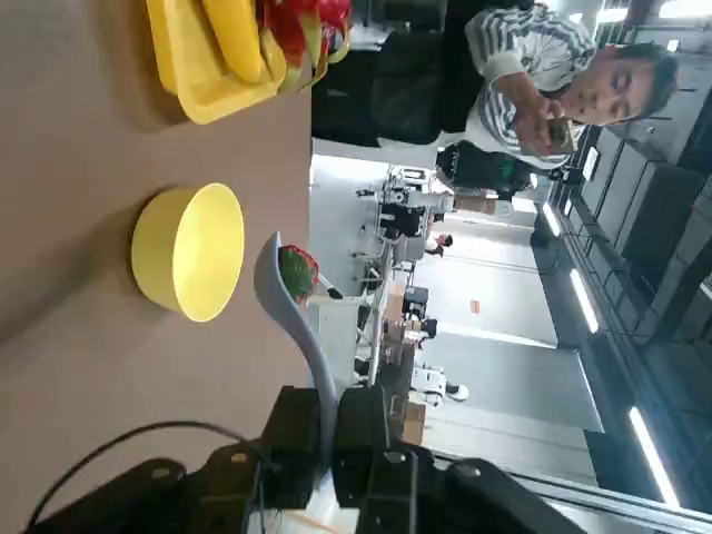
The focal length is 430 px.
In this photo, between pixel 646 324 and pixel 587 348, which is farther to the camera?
pixel 587 348

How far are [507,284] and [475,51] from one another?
19.283 ft

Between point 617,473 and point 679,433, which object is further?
point 617,473

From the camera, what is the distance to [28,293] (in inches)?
9.96

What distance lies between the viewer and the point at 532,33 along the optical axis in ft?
3.45

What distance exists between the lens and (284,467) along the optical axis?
11.1cm

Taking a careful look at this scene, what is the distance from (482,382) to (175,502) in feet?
19.02

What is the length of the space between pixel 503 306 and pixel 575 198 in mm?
2110

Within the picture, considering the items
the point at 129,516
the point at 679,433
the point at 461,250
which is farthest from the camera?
the point at 461,250

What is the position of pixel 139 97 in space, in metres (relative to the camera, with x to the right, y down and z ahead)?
(-0.163, -0.129, 0.316)

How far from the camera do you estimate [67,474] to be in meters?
0.31

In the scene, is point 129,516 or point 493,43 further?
point 493,43

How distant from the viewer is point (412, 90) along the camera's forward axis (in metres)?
1.28

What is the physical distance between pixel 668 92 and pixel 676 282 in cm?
380.9

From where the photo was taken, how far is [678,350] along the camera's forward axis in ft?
14.12

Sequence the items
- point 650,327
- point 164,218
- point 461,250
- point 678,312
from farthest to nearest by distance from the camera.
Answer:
point 461,250, point 650,327, point 678,312, point 164,218

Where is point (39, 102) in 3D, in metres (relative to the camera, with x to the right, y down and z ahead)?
(-0.181, -0.095, 0.241)

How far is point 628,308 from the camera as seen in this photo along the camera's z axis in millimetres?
4929

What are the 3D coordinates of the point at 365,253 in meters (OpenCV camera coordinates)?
(0.085, -0.261, 6.065)

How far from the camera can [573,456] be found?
4684 millimetres

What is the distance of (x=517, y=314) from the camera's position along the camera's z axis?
6223mm

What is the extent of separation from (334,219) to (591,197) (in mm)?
4419

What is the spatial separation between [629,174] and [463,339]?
3.09m
